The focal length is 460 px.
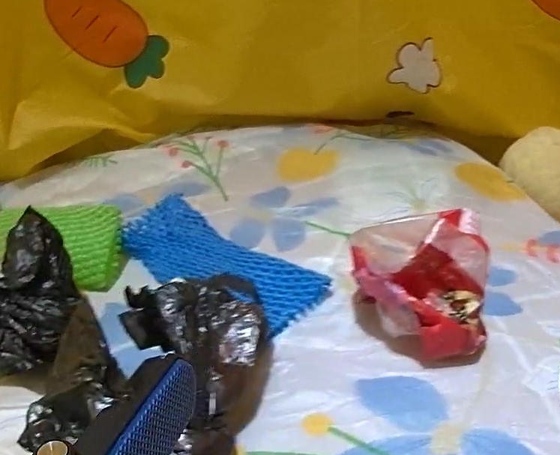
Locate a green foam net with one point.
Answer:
[85,246]

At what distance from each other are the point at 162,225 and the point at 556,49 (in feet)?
1.753

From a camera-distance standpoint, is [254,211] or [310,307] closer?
[310,307]

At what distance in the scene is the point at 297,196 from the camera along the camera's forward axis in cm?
41.6

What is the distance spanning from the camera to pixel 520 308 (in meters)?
0.269

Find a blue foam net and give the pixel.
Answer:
[227, 264]

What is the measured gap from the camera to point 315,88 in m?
0.469

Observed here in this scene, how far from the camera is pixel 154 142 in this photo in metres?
0.507

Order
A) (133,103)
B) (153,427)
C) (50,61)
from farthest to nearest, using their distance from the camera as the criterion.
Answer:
(133,103)
(50,61)
(153,427)

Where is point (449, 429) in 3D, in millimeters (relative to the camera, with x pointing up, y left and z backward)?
(-100, -79, -197)

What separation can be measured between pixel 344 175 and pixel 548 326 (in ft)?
0.780

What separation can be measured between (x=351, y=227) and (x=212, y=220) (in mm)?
119

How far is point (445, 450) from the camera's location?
18.7cm

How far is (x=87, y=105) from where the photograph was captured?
48.5cm

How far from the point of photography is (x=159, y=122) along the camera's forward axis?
0.516 metres

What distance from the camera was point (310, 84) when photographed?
0.465 metres

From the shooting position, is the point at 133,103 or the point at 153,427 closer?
the point at 153,427

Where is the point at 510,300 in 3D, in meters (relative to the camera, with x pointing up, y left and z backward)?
(-0.050, -0.153, -0.276)

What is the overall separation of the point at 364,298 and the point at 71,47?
1.374 ft

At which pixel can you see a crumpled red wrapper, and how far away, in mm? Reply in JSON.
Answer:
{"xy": [426, 291], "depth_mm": 234}
